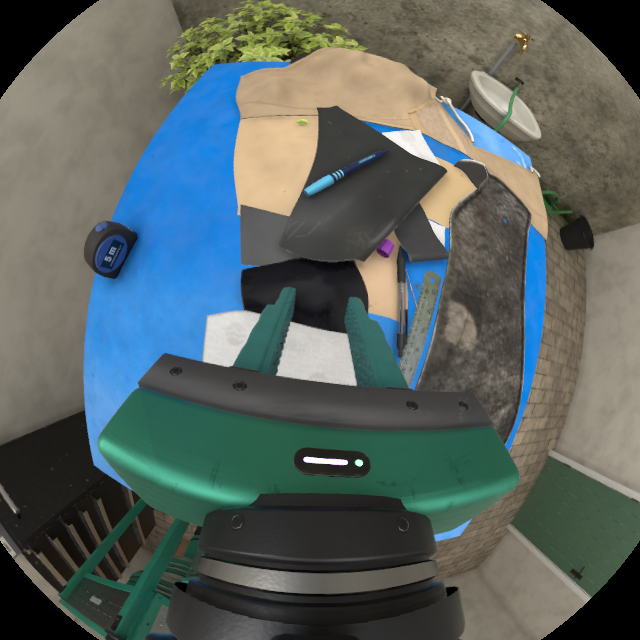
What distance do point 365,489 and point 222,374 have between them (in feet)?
0.185

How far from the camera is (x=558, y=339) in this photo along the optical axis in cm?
108.8

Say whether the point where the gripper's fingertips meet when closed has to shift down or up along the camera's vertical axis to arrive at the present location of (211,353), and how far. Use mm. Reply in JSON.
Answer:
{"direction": "down", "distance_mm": 53}

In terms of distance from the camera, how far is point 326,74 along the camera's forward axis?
246mm

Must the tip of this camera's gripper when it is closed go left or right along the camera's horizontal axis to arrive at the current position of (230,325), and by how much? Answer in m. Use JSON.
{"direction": "left", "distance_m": 0.102}

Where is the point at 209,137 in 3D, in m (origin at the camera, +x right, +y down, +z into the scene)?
(-0.167, -0.276, 0.251)

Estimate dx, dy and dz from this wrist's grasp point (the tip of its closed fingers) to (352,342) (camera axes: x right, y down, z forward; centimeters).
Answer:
(2.2, 2.9, -4.6)

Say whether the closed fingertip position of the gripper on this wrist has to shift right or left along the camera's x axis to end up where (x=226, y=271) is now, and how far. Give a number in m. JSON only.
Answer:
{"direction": "left", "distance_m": 0.109}

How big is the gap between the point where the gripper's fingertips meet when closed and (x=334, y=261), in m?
0.058

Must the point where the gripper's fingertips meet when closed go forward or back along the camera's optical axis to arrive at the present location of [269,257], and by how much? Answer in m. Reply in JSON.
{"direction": "forward", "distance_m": 0.048}

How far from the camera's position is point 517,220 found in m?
0.279

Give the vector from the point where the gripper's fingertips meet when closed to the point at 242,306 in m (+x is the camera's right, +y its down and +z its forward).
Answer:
(-0.088, -0.002, 0.047)

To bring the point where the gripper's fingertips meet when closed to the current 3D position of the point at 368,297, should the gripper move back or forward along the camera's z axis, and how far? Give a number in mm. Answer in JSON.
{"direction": "forward", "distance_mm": 55}

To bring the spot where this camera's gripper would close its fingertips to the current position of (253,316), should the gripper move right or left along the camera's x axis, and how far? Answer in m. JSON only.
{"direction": "left", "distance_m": 0.075}

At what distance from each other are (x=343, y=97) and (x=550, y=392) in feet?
6.839

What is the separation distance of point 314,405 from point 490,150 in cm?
52.9

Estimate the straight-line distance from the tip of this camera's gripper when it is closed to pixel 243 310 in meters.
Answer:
0.099

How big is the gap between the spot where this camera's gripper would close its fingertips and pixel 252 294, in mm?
85

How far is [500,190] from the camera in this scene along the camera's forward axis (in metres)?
0.276

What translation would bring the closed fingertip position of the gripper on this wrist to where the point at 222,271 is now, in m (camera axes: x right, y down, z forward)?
(-0.114, -0.043, 0.045)
